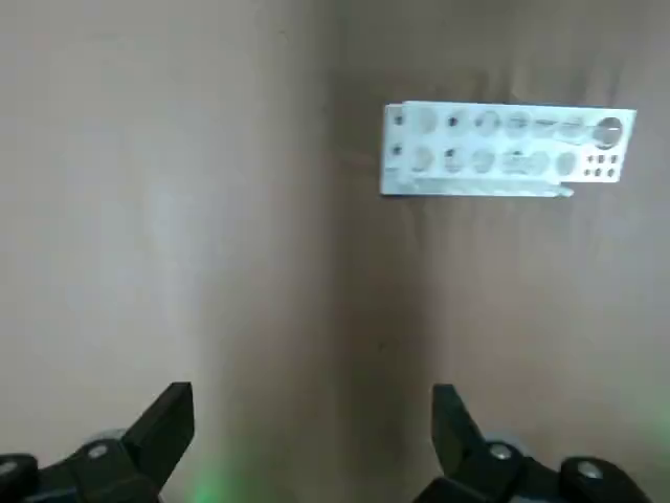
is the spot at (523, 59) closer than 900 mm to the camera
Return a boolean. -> true
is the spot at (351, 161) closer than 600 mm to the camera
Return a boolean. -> true
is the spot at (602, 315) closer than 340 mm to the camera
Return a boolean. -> false
